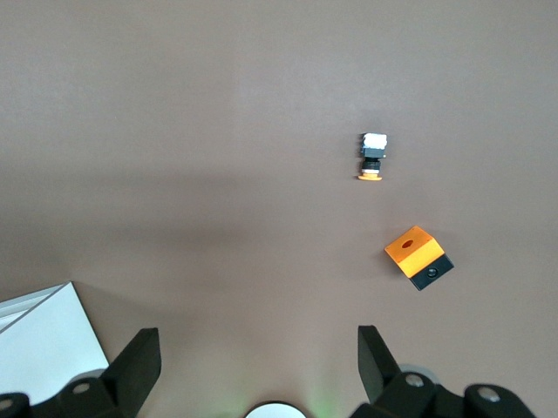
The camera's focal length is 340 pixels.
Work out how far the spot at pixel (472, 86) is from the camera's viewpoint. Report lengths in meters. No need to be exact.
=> 0.55 meters
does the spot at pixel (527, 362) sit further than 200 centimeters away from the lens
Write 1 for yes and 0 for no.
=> 0
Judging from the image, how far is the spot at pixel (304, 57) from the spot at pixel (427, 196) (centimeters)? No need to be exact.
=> 32 centimeters
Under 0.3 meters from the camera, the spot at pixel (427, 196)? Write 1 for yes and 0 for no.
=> 0
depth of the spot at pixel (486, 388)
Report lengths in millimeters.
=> 95 millimeters
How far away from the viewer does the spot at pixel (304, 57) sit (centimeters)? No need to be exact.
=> 54 centimeters
